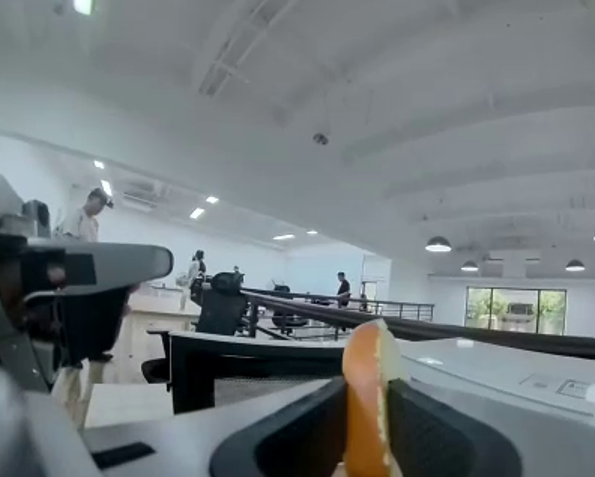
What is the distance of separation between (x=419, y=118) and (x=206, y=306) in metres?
3.558

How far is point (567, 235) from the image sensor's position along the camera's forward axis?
314.2 cm

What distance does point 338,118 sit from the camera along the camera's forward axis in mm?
3352

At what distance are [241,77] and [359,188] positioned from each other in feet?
10.410

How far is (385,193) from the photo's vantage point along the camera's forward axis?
192.84 inches

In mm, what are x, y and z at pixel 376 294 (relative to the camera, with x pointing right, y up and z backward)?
(2083, -1492, -5682)

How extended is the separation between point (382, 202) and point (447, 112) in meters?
2.879

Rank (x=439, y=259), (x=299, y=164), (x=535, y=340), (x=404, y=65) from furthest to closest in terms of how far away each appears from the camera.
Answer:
(x=439, y=259)
(x=299, y=164)
(x=404, y=65)
(x=535, y=340)

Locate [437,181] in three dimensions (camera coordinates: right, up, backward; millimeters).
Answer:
(2706, 1234, -3896)

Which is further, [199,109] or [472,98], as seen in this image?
[199,109]

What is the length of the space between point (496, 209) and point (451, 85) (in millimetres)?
3289

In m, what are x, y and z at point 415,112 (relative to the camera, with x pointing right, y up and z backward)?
(1.566, 1.888, -2.789)

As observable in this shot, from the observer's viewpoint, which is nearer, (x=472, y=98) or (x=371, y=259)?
(x=472, y=98)

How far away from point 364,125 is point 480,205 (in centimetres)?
324.2

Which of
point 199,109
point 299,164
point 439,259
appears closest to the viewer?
point 199,109

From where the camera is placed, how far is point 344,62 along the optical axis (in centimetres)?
236.6

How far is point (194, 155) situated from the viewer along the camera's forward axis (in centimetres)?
319.2

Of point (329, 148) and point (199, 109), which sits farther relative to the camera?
point (329, 148)

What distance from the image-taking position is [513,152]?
2544 millimetres

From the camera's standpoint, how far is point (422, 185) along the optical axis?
415.1 cm

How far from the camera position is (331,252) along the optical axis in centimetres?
622.4

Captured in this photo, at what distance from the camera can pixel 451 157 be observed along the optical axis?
130.33 inches

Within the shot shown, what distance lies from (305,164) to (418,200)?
8.818 feet
